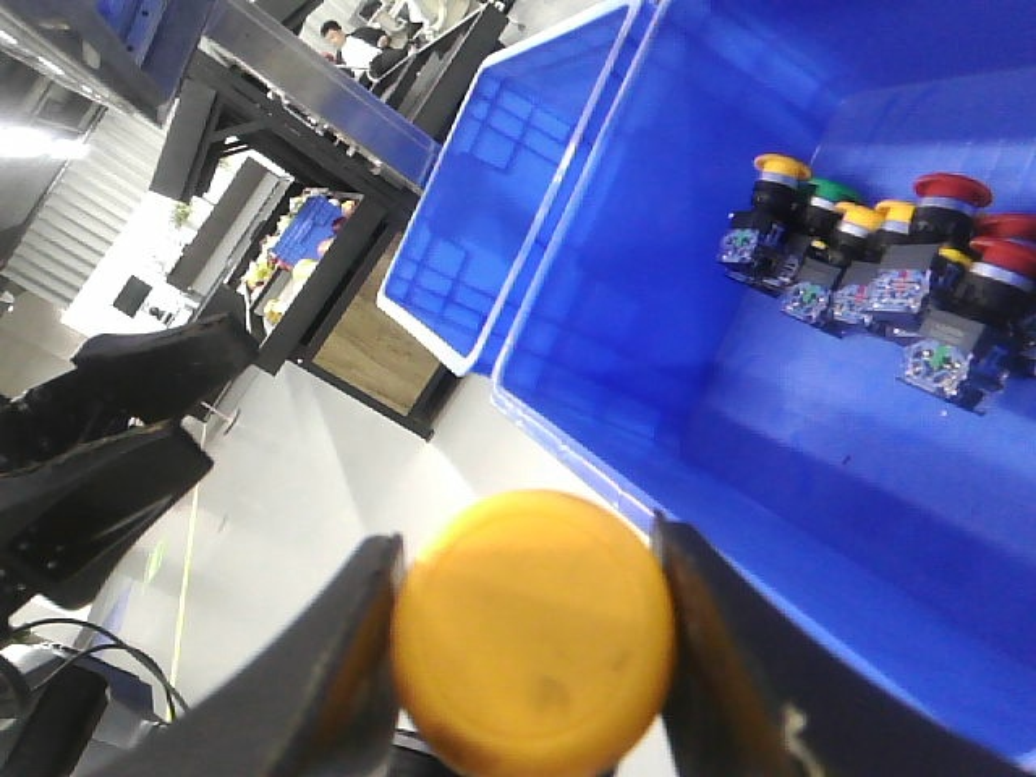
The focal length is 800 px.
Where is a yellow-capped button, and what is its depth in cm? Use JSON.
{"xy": [534, 648], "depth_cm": 10.1}
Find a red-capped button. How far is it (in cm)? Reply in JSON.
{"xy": [936, 185], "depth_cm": 41.4}
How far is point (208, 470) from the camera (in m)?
0.297
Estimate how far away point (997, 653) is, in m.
0.359
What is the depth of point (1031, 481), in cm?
37.3
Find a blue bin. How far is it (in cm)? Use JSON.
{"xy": [871, 502], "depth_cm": 44.7}
